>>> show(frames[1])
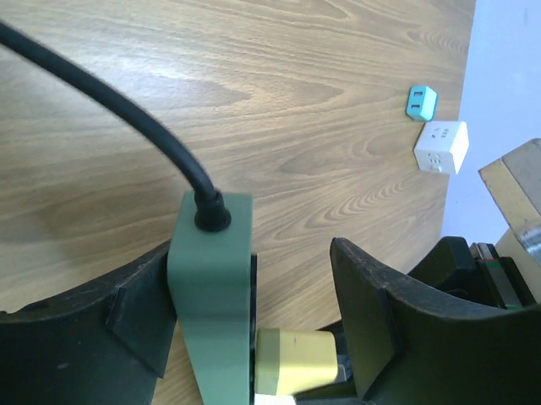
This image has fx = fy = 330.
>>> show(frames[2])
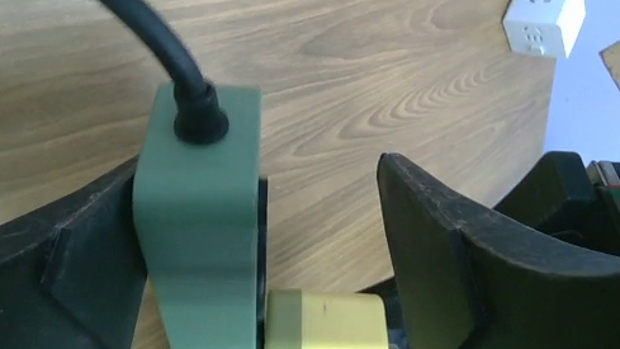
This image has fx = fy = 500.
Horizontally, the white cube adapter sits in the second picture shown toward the right.
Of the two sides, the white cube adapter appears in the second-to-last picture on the right.
